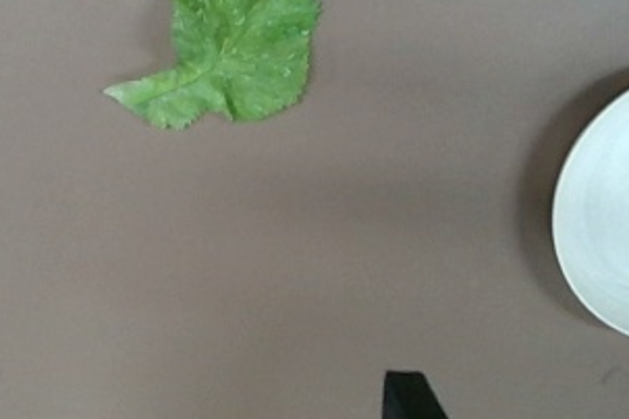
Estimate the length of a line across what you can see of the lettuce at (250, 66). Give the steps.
Actual size ≈ 11.7 cm
Opposite edges: (170, 16), (300, 98)
Size in pixels = sqrt((300 - 170)^2 + (98 - 16)^2) = 154 px
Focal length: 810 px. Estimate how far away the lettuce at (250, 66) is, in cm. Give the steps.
Depth = focal length * actual size / size in pixels = 810 * 11.7 / 154 = 61.5 cm
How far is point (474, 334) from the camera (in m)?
0.662
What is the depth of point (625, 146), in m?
0.621
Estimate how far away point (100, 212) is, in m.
0.645
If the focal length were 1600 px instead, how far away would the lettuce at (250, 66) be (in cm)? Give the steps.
Depth = focal length * actual size / size in pixels = 1600 * 11.7 / 154 = 121.6 cm
